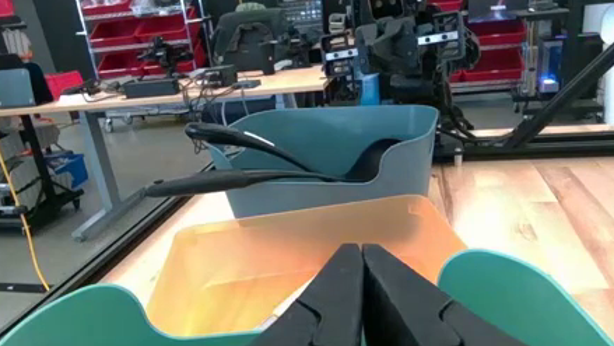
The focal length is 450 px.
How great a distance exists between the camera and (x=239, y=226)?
1.638ft

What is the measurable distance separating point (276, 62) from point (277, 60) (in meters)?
0.017

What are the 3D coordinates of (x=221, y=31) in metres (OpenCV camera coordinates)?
(-0.543, -0.899, 2.938)

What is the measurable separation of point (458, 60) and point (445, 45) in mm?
48

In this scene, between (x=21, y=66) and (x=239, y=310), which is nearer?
(x=239, y=310)

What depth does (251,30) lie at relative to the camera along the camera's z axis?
9.356ft

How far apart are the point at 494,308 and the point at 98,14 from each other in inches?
171.02

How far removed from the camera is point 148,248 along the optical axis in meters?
0.570

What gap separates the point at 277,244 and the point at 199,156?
323.5 cm

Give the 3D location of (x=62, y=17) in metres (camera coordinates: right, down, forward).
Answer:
(-2.237, -1.417, 4.236)

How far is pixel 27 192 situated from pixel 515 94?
136.00 inches

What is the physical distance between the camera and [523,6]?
136.60 inches

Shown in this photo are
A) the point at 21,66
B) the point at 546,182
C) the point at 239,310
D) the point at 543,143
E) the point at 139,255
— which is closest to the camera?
the point at 239,310

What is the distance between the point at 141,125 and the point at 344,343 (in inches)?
189.28

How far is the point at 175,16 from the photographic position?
3.868 m

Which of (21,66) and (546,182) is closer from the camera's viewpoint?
(546,182)

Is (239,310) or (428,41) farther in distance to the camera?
(428,41)

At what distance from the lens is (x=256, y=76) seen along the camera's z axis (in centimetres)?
257.5

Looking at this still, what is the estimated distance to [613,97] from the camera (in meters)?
3.218

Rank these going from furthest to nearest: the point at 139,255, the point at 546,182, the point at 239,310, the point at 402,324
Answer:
the point at 546,182 > the point at 139,255 > the point at 239,310 > the point at 402,324

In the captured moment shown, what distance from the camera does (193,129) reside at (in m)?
0.556

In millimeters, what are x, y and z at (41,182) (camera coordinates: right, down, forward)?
(-1629, 62, 2812)

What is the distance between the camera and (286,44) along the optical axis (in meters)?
2.714
